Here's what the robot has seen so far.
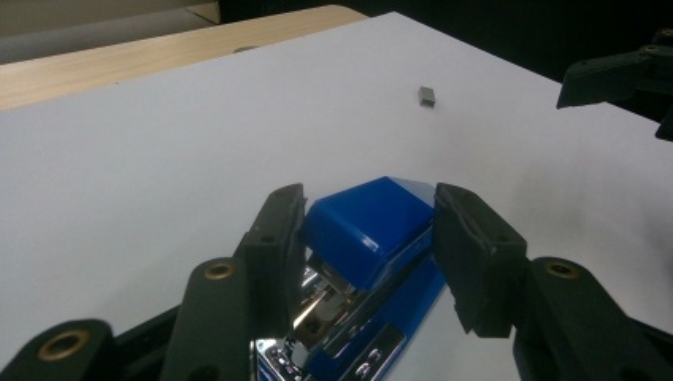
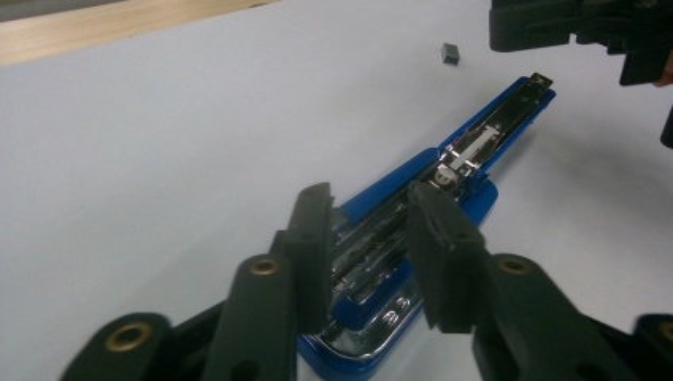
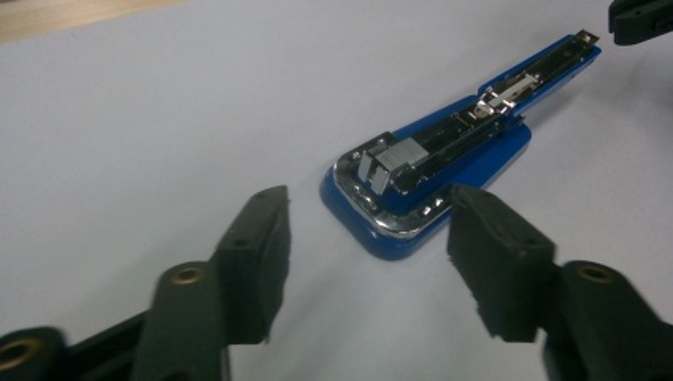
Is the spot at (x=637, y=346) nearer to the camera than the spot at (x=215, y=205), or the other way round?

the spot at (x=637, y=346)

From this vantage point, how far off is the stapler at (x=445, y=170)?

approximately 169 mm

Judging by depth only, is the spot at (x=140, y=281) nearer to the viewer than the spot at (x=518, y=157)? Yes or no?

yes

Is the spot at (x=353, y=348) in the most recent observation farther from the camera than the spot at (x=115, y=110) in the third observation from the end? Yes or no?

no

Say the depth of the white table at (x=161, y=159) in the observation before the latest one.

approximately 176 mm

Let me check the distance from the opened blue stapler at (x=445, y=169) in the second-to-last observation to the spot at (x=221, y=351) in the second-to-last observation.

approximately 138 mm

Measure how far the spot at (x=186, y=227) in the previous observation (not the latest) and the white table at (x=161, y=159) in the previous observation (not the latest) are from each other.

approximately 46 mm

